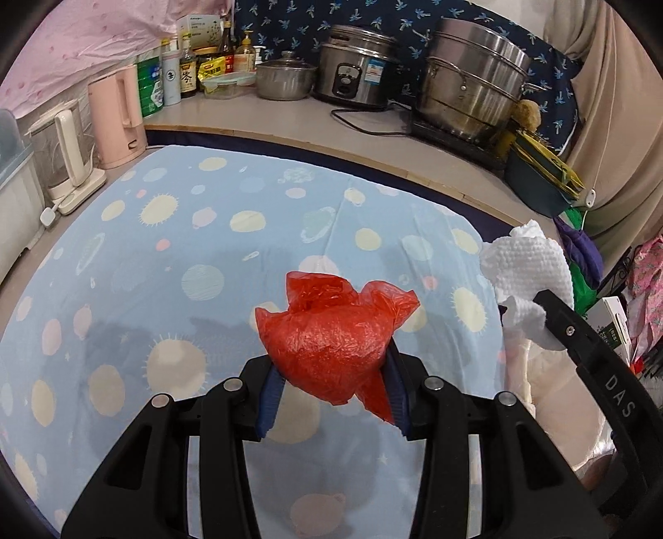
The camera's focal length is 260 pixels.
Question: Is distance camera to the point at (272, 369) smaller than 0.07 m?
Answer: No

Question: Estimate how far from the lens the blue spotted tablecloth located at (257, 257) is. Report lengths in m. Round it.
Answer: 0.28 m

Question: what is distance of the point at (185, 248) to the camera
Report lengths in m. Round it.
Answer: 0.26 m

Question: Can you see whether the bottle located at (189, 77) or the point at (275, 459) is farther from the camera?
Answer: The bottle located at (189, 77)

